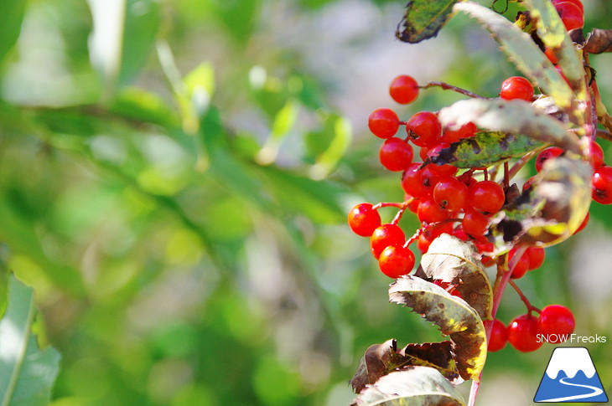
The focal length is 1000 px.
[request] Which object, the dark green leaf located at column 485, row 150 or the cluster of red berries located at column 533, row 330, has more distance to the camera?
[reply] cluster of red berries
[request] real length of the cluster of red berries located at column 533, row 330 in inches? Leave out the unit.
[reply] 1.0
